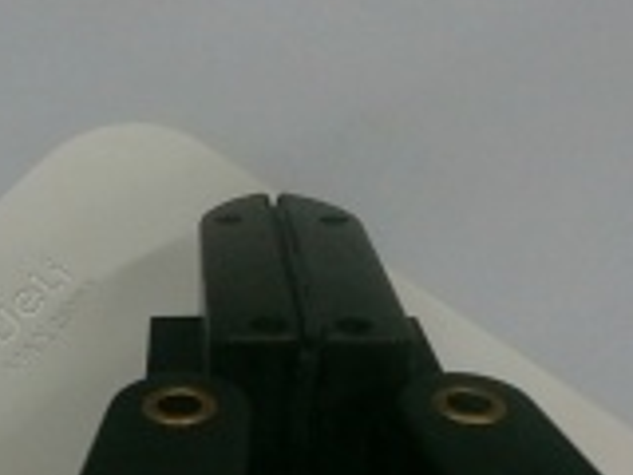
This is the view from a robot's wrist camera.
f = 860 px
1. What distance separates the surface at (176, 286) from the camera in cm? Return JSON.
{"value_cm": 11.4}
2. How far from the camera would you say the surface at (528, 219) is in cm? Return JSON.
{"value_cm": 16.1}
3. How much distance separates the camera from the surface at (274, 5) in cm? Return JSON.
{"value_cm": 18.0}
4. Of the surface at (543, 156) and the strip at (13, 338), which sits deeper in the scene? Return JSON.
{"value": "surface at (543, 156)"}
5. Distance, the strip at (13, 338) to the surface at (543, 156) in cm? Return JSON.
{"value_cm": 10.5}
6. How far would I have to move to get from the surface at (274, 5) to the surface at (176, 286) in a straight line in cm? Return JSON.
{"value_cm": 8.6}
